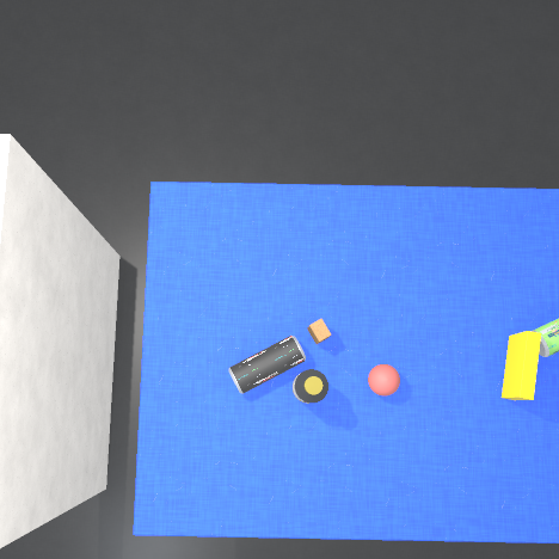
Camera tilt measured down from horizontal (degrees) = 79 deg
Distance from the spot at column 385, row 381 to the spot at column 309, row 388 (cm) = 15.4 cm
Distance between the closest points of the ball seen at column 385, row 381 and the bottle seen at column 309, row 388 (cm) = 7.8 cm
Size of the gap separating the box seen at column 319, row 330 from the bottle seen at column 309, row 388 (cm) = 5.1 cm
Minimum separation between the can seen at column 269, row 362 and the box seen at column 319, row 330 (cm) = 3.0 cm
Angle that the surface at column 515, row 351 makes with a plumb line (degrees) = 0 deg
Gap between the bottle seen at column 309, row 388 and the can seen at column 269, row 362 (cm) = 1.5 cm
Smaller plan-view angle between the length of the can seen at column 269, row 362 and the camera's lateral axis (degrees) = 28 deg
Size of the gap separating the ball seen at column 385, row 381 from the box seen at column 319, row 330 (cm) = 9.5 cm
